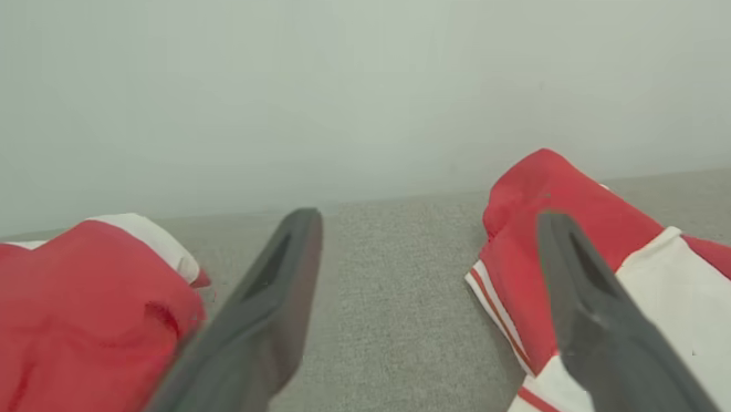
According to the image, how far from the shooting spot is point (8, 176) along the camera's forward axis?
1.740ft

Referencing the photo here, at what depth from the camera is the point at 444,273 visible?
1.039 ft

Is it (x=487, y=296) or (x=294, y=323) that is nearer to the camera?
(x=294, y=323)

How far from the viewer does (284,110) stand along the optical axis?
0.525 meters

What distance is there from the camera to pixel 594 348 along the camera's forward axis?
83 mm

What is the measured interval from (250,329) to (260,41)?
449 millimetres

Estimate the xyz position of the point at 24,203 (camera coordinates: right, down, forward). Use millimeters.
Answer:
(-330, -3, 545)

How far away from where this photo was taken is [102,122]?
0.514 metres

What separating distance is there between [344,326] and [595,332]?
0.209 m

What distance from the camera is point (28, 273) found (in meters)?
0.264

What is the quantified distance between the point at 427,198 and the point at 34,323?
0.849 ft

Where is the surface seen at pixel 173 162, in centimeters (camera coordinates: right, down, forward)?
(-18.5, -4.2, 53.9)

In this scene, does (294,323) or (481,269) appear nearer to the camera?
(294,323)

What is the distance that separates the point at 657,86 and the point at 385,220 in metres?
0.372

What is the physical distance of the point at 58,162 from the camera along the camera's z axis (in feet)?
1.734

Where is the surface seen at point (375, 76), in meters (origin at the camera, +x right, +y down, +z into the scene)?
(0.011, -0.123, 0.518)

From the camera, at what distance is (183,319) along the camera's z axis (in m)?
0.246

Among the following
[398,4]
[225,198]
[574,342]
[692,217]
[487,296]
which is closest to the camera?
[574,342]

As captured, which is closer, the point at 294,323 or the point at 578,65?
the point at 294,323

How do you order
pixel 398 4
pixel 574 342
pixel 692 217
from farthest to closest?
pixel 398 4, pixel 692 217, pixel 574 342

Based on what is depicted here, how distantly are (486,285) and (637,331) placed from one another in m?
0.208

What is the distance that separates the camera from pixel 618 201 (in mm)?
264

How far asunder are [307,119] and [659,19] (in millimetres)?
365
